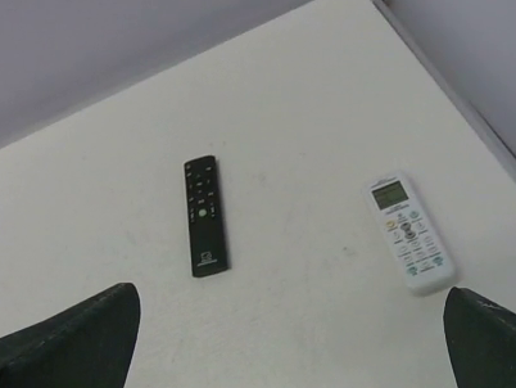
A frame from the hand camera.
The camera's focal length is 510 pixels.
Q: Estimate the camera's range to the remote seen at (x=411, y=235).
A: It's 48.2 cm away.
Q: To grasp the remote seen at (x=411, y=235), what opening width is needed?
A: Just about 4.5 cm.
